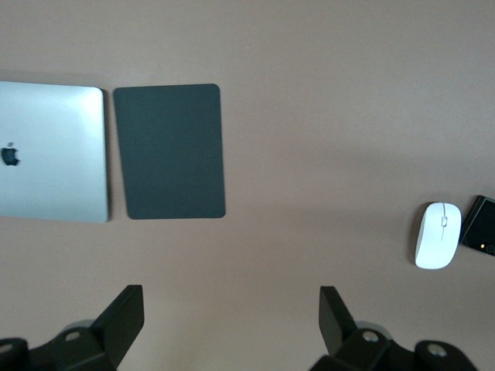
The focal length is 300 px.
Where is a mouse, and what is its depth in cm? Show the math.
Location: (441, 223)
Edge pixels: (432, 268), (445, 203)
Span in the image = √((445 - 432)² + (268 - 203)²) = 66 px
Actual span ≈ 11.0 cm
Distance = focal length × actual span / span in the image = 300 × 11.0 / 66 = 50.0 cm
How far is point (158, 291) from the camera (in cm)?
52.2
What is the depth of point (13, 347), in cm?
9.6
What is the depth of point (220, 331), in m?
0.54
